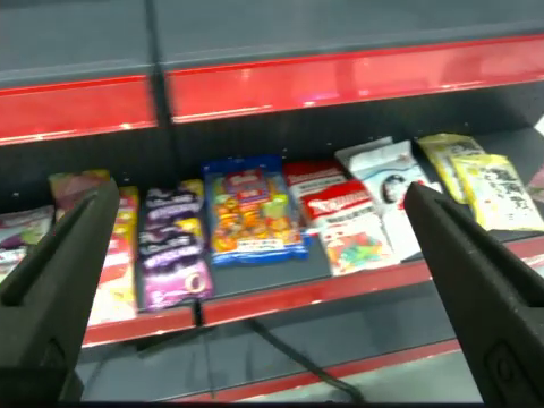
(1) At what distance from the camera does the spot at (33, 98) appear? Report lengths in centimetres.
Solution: 26 cm or so.
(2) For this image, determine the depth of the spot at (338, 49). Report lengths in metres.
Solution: It's about 0.31 m away.
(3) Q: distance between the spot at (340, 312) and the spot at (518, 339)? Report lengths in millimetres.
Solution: Somewhere around 998 mm.
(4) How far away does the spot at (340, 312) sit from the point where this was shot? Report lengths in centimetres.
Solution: 103 cm or so.
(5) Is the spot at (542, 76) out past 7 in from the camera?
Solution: yep
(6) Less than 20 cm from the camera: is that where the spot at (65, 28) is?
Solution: nope
